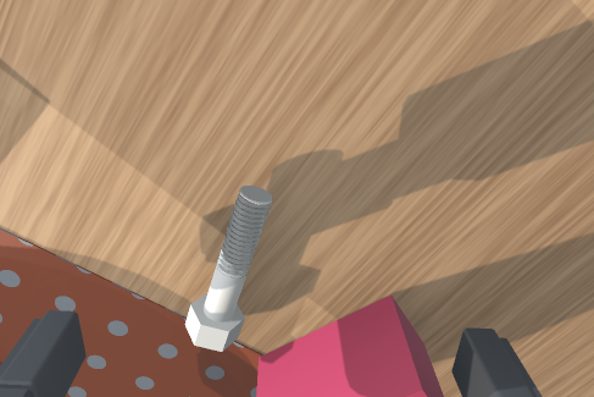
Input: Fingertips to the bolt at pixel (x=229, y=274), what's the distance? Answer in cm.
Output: Around 1.8 centimeters to the bolt at pixel (x=229, y=274).
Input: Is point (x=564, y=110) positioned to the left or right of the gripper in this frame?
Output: Right, judging by the image.
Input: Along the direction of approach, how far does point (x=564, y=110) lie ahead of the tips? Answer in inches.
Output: Point (x=564, y=110): 0.7 inches.
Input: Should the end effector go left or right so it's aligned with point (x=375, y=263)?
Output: Right, as far as I can tell.
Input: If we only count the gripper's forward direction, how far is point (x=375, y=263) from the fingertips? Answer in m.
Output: Around 0.018 meters to go.
